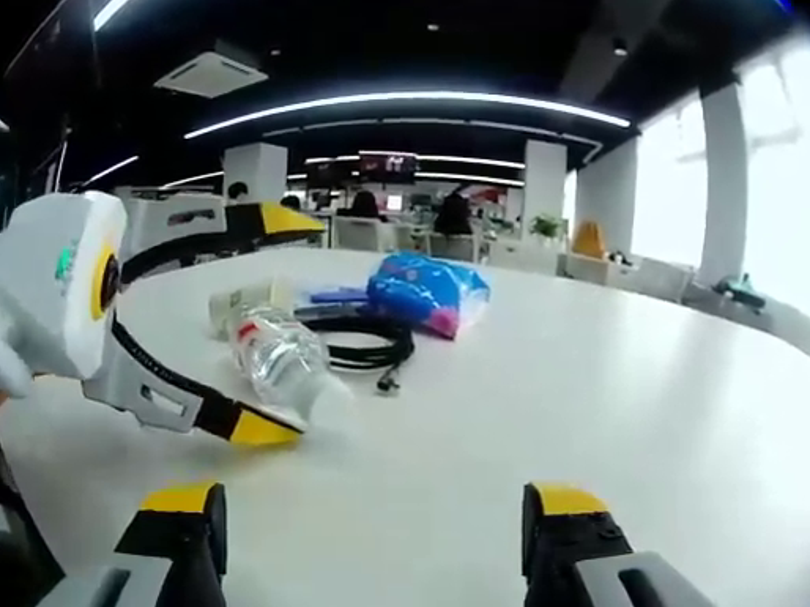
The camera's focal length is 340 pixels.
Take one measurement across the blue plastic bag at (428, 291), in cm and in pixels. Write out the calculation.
Physical span ≈ 14.4 cm
Opposite edges: (377, 273), (479, 310)
Apparent span = √((479 − 377)² + (310 − 273)²) = 109 px
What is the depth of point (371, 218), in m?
2.940
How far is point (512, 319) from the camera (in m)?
0.498
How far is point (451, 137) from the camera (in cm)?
517.0
